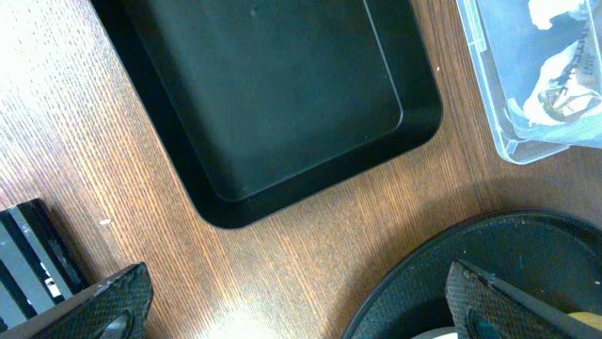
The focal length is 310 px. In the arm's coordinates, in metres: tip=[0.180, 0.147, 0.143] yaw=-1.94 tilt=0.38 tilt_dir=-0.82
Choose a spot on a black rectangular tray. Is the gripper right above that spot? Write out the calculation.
Black rectangular tray: pixel (285, 85)
Where the gripper would land: (269, 192)
Offset right in the picture ≈ 0.013 m
Offset up in the picture ≈ 0.083 m
Picture right, in the arm's axes = (cos(yaw), sin(yaw)) = (cos(-1.94), sin(-1.94)) = (-0.361, -0.933)
Picture up, in the arm's axes = (-sin(yaw), cos(yaw)) = (0.933, -0.361)
Move = offset right × picture right + offset up × picture up = 0.013 × (-0.361, -0.933) + 0.083 × (0.933, -0.361) = (0.073, -0.042) m
New position = tip + move = (0.180, 0.147) + (0.073, -0.042) = (0.253, 0.105) m
Distance to move = √(0.073² + (-0.042)²) = 0.084 m
Lined up (within 0.02 m)? 0.084 ≥ 0.02, so no
